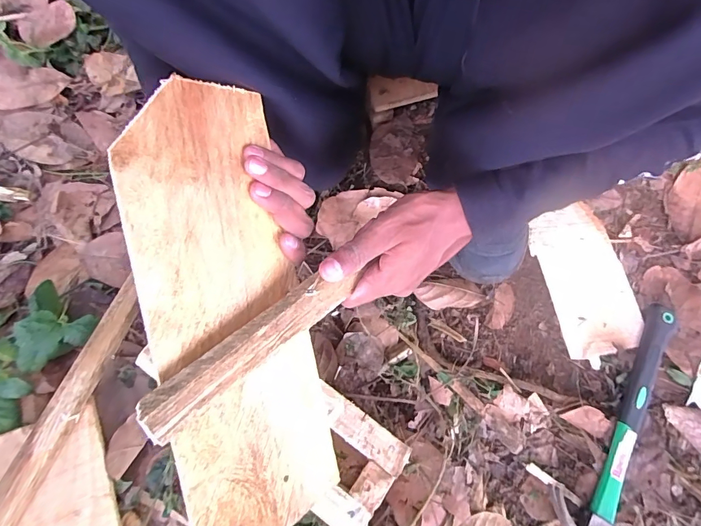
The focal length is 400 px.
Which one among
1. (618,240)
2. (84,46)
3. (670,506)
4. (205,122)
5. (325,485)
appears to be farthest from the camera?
(84,46)

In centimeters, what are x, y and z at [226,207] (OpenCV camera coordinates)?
(-8.2, -3.8, 27.5)

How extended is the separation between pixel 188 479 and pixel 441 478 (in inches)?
10.07

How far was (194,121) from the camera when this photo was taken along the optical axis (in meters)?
0.26

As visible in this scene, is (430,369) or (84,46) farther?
(84,46)

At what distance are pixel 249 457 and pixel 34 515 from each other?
262mm

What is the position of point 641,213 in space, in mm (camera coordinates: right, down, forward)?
(390, -67, 507)

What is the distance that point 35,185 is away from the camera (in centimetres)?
54.5

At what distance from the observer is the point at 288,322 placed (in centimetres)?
27.5

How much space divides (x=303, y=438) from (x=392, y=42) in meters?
0.35

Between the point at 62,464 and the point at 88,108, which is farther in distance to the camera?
the point at 88,108

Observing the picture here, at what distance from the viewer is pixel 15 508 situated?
0.39 metres

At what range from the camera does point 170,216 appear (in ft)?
0.81

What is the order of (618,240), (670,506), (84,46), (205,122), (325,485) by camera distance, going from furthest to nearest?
(84,46) > (618,240) > (670,506) > (325,485) > (205,122)

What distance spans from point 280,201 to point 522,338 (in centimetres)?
33.4

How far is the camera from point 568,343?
455 millimetres

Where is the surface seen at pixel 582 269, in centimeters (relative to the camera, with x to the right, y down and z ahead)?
(28.9, 0.7, 47.9)

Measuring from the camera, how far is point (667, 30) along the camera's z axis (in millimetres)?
119

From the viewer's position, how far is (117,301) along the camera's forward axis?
1.455ft

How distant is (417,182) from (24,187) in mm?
511

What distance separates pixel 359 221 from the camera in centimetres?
50.7

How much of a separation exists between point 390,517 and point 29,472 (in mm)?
331

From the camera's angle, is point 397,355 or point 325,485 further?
point 397,355
